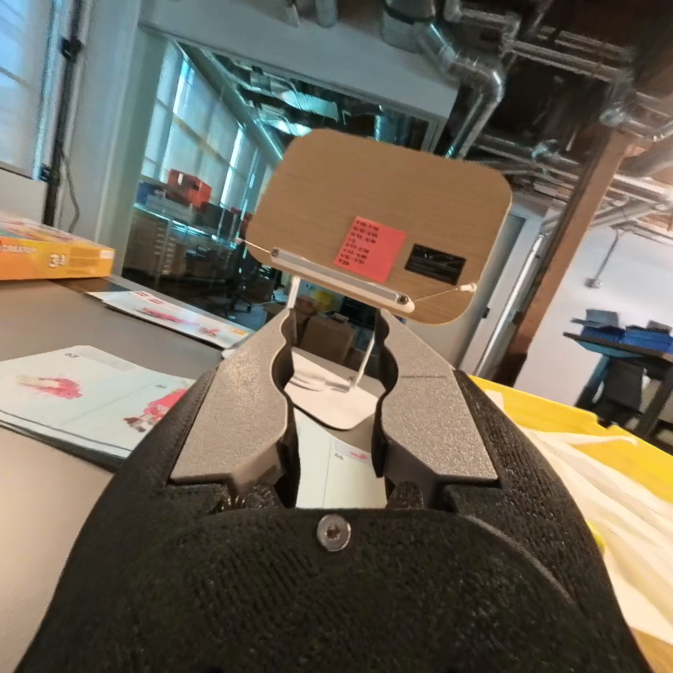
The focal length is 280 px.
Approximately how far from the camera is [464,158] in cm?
322.1

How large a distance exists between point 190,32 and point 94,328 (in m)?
3.679

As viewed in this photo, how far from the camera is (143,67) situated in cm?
275.3

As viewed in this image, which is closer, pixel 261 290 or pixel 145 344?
pixel 145 344

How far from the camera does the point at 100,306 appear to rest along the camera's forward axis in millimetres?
424

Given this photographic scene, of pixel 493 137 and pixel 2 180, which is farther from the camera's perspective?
pixel 493 137

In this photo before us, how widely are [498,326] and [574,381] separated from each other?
1.359 m

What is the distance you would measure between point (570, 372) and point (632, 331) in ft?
9.671

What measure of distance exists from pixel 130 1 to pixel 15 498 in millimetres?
4035

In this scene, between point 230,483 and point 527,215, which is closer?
point 230,483

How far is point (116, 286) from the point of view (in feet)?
1.810

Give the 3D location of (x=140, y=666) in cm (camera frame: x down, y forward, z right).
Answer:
(4.4, 3.7, -2.6)

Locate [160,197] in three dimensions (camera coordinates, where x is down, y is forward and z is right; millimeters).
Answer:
(-1650, 3345, -2091)

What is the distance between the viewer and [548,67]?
96.05 inches

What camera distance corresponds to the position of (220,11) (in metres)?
2.501

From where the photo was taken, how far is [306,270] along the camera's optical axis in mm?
387

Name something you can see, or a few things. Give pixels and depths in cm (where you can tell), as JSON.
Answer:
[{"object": "yellow box", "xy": [568, 426]}, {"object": "open instruction booklet", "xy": [83, 396], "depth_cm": 22.9}, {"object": "wooden book stand", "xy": [379, 225], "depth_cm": 39.8}, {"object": "orange box", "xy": [54, 255], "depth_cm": 44.6}]

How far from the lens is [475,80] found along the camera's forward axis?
2195 millimetres
